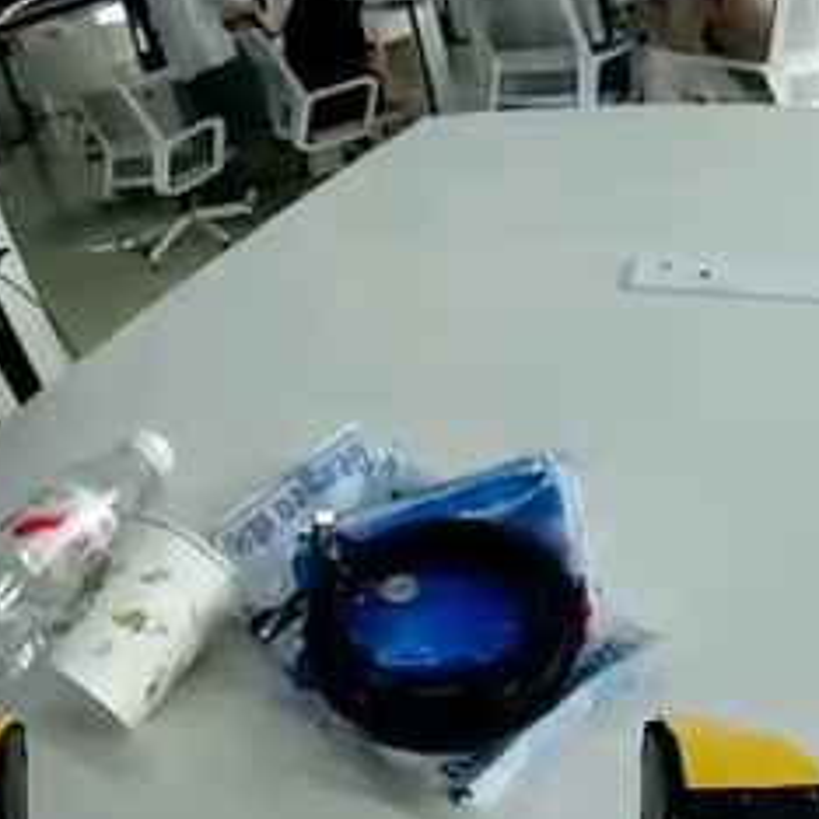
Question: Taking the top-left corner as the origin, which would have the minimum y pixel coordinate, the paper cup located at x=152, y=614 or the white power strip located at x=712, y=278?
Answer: The white power strip.

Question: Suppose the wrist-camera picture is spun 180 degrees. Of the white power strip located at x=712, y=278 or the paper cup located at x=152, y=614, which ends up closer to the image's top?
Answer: The paper cup.

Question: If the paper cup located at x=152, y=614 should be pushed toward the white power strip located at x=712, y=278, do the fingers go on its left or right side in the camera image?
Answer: Left.

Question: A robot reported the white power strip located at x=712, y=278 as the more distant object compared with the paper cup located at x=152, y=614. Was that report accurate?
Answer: Yes.

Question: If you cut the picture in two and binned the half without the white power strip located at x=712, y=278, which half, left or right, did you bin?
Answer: Left.

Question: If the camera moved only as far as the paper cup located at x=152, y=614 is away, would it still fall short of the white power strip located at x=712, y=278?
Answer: Yes.

